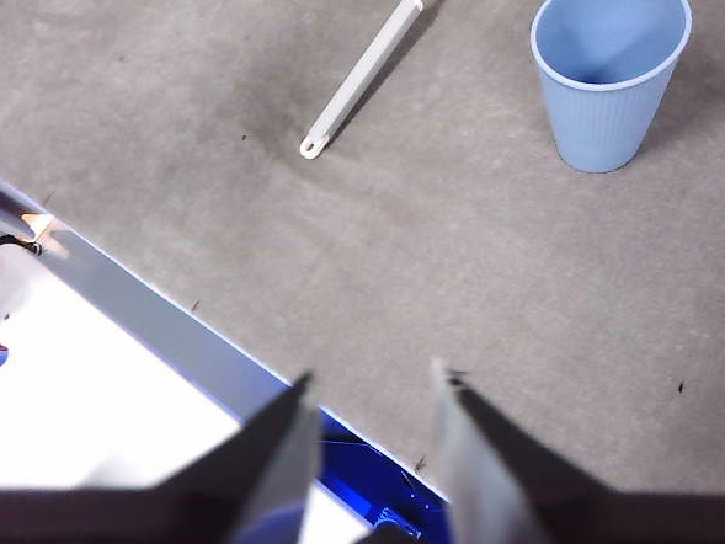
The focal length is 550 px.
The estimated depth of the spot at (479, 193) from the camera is 0.411 m.
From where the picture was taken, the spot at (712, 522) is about 0.054 m away.
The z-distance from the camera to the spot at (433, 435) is 0.357 m.
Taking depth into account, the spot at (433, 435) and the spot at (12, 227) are 0.444 m apart.
